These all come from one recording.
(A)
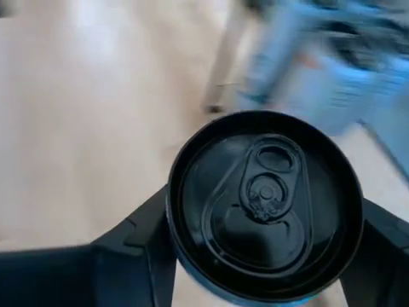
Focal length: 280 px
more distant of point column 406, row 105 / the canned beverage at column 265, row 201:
Point column 406, row 105.
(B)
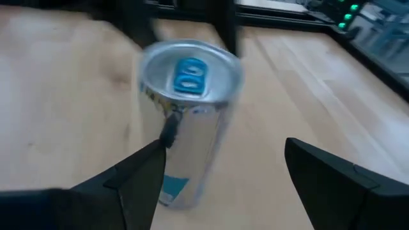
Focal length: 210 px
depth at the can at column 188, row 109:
10 centimetres.
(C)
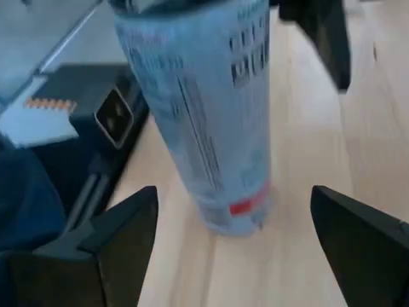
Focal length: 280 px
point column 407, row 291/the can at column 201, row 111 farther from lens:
The can at column 201, row 111.
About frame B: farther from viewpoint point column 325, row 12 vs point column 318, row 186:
Point column 325, row 12.
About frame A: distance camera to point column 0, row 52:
38 centimetres.
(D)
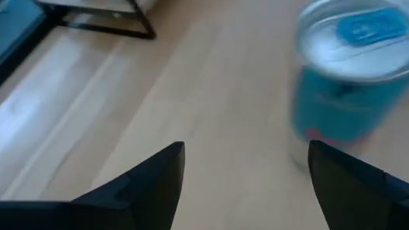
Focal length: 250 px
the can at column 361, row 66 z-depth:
10 centimetres.
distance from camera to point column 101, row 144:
27 centimetres.
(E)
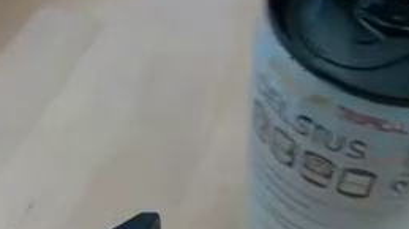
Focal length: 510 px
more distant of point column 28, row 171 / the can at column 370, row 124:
Point column 28, row 171.
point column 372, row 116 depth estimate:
10 centimetres.
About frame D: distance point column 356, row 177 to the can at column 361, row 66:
5 centimetres.
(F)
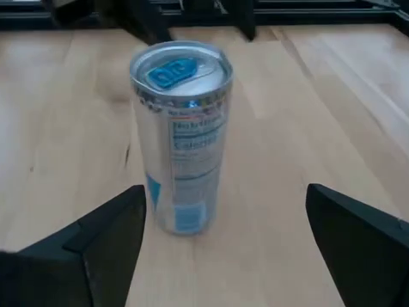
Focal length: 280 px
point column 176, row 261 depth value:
21 centimetres.
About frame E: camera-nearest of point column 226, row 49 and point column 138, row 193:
Point column 138, row 193.
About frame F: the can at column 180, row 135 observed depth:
15 centimetres.
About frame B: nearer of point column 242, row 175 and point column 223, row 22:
Point column 223, row 22.
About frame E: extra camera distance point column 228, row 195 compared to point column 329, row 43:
15 centimetres.
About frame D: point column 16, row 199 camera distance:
27 centimetres.
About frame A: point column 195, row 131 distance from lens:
38 centimetres.
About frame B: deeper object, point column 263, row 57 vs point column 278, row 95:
Point column 263, row 57.
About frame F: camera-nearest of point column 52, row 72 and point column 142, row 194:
Point column 142, row 194.
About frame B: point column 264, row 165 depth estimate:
23 centimetres.
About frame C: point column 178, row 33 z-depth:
8 centimetres.
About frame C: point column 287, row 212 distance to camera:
20 centimetres.
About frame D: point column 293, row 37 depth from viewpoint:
27 centimetres.
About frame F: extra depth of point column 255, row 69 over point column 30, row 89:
6 centimetres.
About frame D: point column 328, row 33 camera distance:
11 centimetres.
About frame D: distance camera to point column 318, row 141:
10 centimetres.
